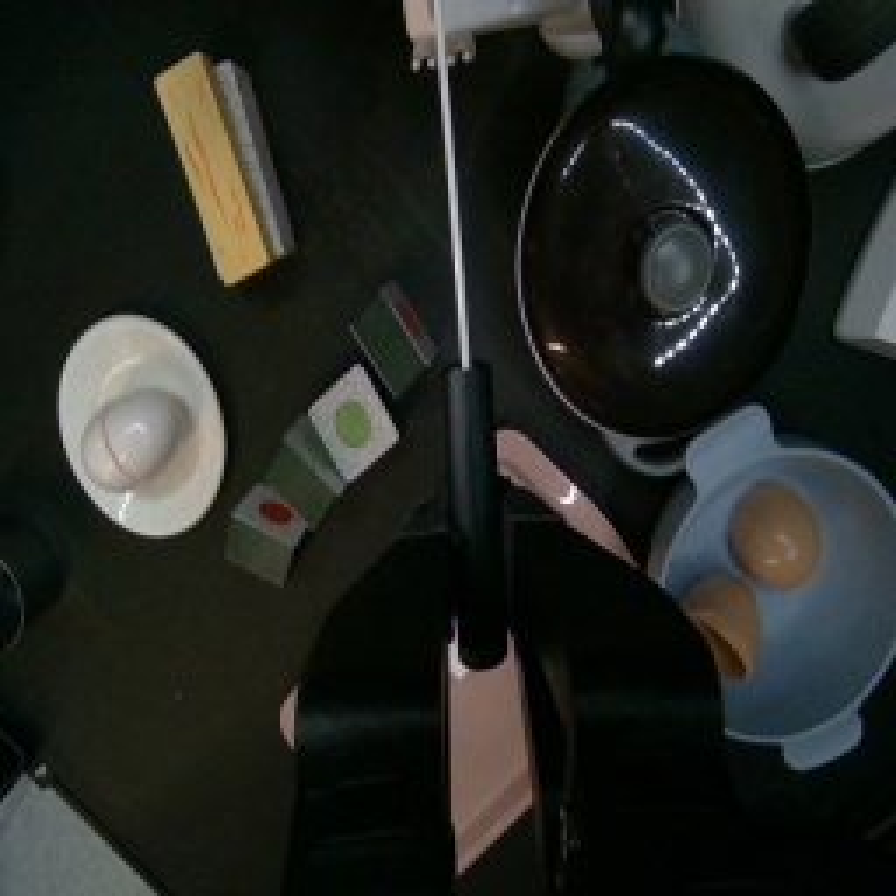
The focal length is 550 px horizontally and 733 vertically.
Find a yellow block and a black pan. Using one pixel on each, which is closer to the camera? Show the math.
Yellow block: at (218, 159), depth ≈ 25.7 cm
Black pan: at (666, 229), depth ≈ 20.1 cm
Depths: 20.1 < 25.7
Closer to the camera: black pan
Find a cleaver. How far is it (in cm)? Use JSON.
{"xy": [467, 421], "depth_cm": 11.3}
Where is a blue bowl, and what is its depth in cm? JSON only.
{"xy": [824, 649], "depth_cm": 29.0}
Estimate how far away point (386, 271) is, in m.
0.294
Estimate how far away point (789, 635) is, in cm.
29.9
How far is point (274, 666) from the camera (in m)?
0.352
